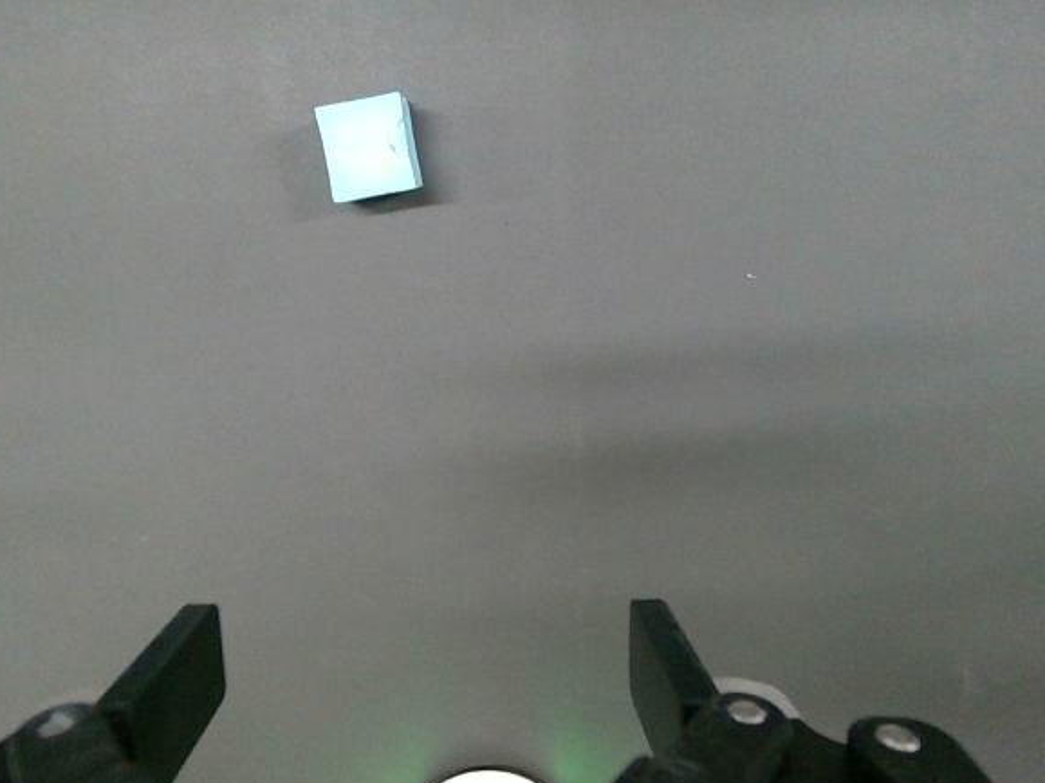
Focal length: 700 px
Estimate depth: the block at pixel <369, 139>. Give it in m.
About 0.466m

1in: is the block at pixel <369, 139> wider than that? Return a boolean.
True

